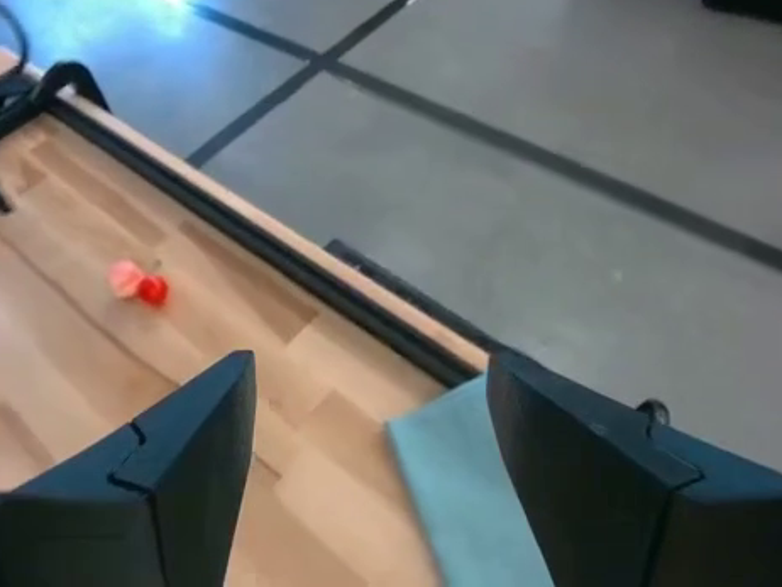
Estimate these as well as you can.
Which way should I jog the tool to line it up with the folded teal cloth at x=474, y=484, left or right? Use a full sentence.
With respect to the fingers, the folded teal cloth at x=474, y=484 is located on the right.
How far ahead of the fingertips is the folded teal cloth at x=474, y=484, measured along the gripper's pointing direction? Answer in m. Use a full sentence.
The forward offset of the folded teal cloth at x=474, y=484 from the gripper's fingertips along the gripper's pointing direction is 0.196 m.
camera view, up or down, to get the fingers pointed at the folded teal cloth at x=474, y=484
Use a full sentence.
To point right at the folded teal cloth at x=474, y=484, the image-frame shift for the gripper is down.
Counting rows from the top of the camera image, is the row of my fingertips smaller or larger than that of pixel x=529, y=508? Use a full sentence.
The row number is smaller for the fingertips.
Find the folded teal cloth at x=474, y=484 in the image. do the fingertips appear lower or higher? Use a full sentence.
In the image, the fingertips appear higher than the folded teal cloth at x=474, y=484.
